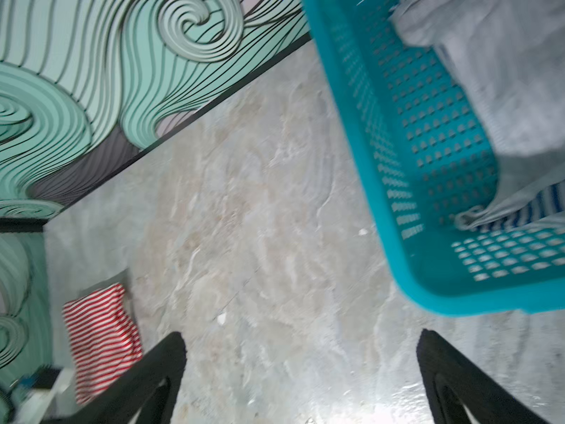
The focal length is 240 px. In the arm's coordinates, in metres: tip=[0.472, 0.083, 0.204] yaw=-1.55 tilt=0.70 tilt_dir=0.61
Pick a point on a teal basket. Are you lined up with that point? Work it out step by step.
Teal basket: pixel (374, 147)
Going straight down, the gripper lands at: (371, 272)
Offset right in the image ≈ 0.019 m
Offset up in the image ≈ 0.107 m
Image right, in the arm's axes = (cos(yaw), sin(yaw)) = (cos(-1.55), sin(-1.55)) = (0.021, -1.000)
Image up, in the arm's axes = (-sin(yaw), cos(yaw)) = (1.000, 0.021)
Move = offset right × image right + offset up × image up = 0.019 × (0.021, -1.000) + 0.107 × (1.000, 0.021) = (0.107, -0.017) m
New position = tip + move = (0.472, 0.083) + (0.107, -0.017) = (0.579, 0.066) m
Distance to move = √(0.107² + (-0.017)²) = 0.108 m
Lined up (within 0.02 m)? 0.108 ≥ 0.02, so no
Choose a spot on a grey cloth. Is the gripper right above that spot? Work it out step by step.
Grey cloth: pixel (538, 73)
Going straight down, the gripper lands at: (371, 272)
Offset right in the image ≈ 0.143 m
Offset up in the image ≈ 0.161 m
Image right, in the arm's axes = (cos(yaw), sin(yaw)) = (cos(-1.55), sin(-1.55)) = (0.021, -1.000)
Image up, in the arm's axes = (-sin(yaw), cos(yaw)) = (1.000, 0.021)
Move = offset right × image right + offset up × image up = 0.143 × (0.021, -1.000) + 0.161 × (1.000, 0.021) = (0.164, -0.140) m
New position = tip + move = (0.472, 0.083) + (0.164, -0.140) = (0.636, -0.057) m
Distance to move = √(0.164² + (-0.140)²) = 0.216 m
Lined up (within 0.02 m)? 0.216 ≥ 0.02, so no
